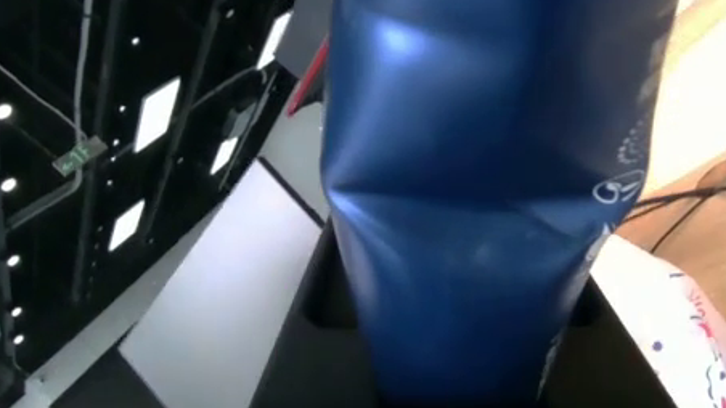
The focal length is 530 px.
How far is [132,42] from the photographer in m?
4.163

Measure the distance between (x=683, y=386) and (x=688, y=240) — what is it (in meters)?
0.219

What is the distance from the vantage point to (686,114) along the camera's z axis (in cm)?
47.2

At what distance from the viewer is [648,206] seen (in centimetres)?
53.3

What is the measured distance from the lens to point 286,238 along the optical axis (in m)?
0.717

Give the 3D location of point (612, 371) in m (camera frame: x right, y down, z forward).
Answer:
(0.034, 0.023, 0.071)

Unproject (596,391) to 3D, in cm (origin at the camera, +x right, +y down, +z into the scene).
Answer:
(3.1, 2.5, 6.9)

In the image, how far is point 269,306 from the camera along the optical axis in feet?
2.537

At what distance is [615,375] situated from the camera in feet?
0.233

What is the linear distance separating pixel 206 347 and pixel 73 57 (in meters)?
3.820

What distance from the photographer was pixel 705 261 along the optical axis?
16.57 inches

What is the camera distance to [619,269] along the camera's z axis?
36.5 centimetres

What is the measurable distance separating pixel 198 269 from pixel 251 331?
0.121m

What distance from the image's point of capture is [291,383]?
0.235ft

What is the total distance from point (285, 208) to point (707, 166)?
0.486 m

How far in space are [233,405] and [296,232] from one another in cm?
35.0

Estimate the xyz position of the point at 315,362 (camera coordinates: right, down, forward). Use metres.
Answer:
(-0.006, 0.022, 0.074)
